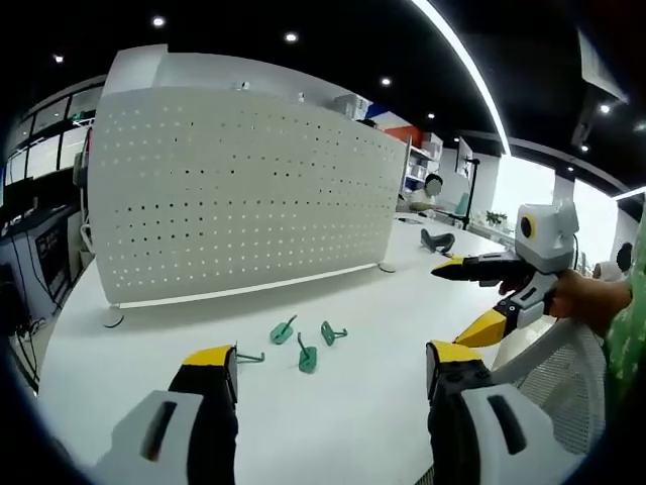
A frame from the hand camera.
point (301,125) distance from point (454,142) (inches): 231.7
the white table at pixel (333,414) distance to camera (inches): 7.4
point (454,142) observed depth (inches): 174.6
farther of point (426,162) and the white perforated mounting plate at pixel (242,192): point (426,162)
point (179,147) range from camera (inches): 9.4
